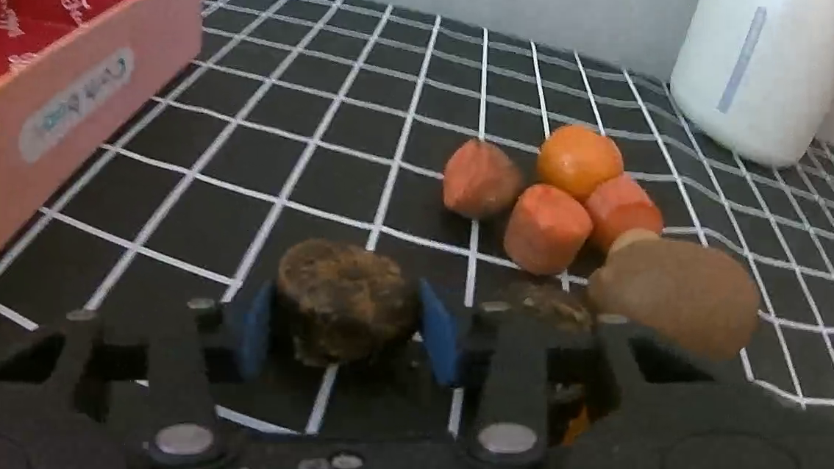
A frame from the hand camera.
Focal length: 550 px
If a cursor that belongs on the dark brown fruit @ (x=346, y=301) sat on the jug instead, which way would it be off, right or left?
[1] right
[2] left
1
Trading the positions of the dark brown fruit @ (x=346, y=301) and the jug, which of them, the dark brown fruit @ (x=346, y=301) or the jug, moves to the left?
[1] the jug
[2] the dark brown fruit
1
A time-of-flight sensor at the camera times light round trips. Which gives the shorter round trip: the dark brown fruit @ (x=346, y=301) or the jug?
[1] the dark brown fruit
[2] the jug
1
